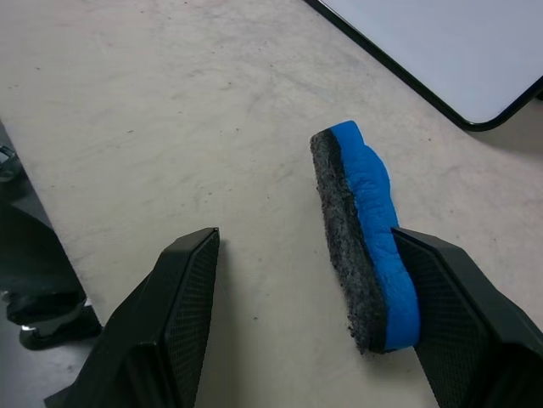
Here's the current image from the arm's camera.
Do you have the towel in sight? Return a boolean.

False

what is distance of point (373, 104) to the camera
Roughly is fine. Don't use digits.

Seventeen centimetres.

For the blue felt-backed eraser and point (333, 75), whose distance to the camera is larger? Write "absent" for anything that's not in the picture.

Point (333, 75).

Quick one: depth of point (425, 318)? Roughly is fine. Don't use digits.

Eight centimetres.

